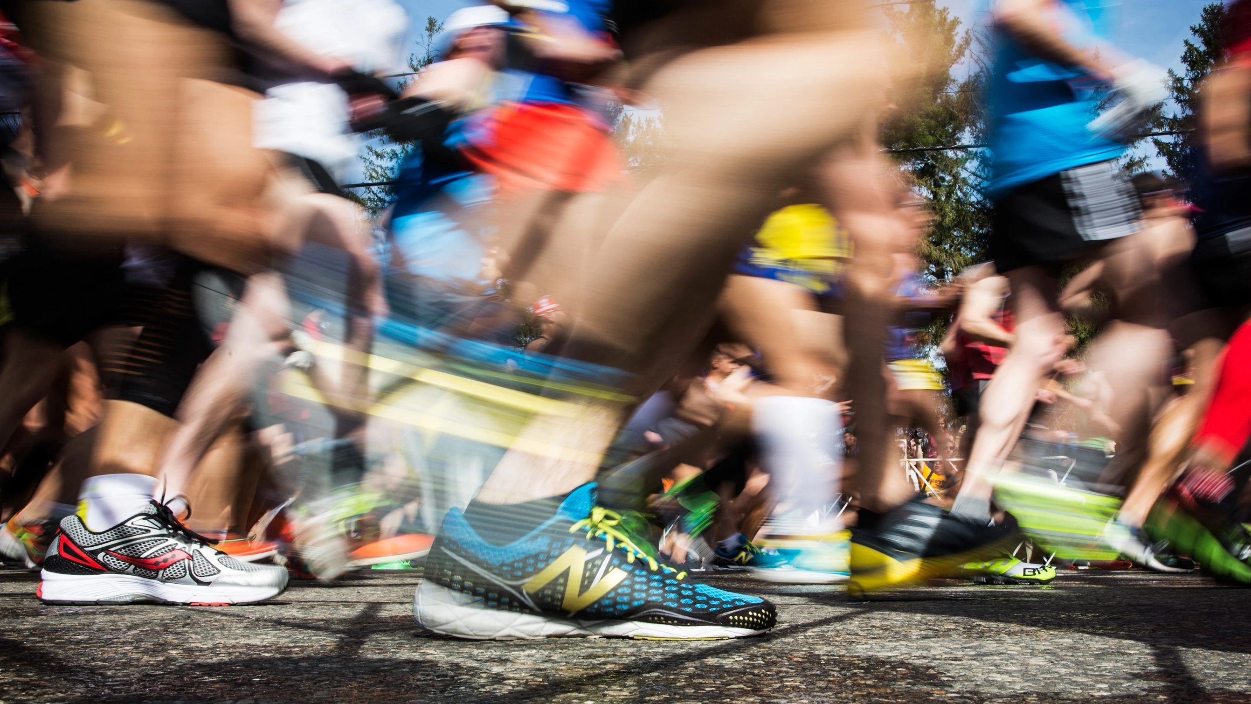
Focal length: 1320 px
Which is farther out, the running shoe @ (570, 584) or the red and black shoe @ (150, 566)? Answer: Looks like the red and black shoe.
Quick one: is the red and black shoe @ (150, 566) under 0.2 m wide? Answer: yes
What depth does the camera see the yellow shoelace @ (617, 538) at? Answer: 117.6 cm.
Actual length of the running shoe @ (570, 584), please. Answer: I'd guess 30.5 cm.
